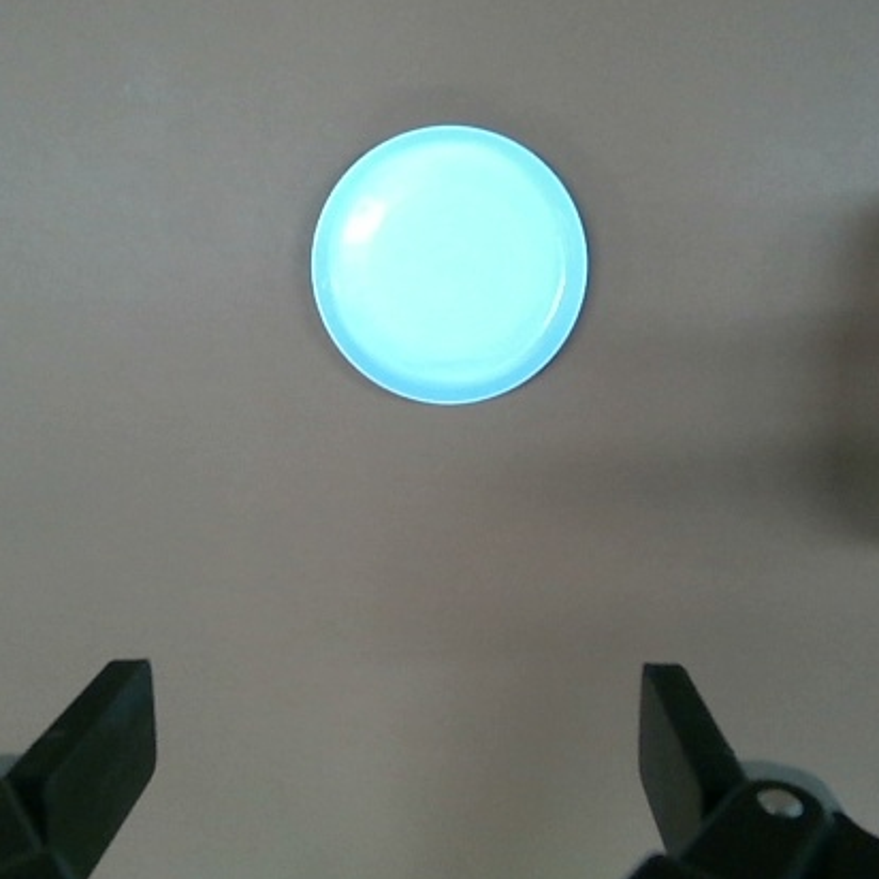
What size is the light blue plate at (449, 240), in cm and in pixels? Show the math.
Physical span ≈ 18.5 cm
Edge pixels: (449, 126), (449, 402)
Span in pixels = 402 − 126 = 276 px
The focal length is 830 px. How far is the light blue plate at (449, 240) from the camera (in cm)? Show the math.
Distance from the camera = focal length × physical span ÷ span in pixels = 830 × 18.5 ÷ 276 = 55.6 cm
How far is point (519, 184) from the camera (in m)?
0.558
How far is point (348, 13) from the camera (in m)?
0.549
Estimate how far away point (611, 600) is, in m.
0.611
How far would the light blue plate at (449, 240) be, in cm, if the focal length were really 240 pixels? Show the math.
Distance from the camera = focal length × physical span ÷ span in pixels = 240 × 18.5 ÷ 276 = 16.1 cm
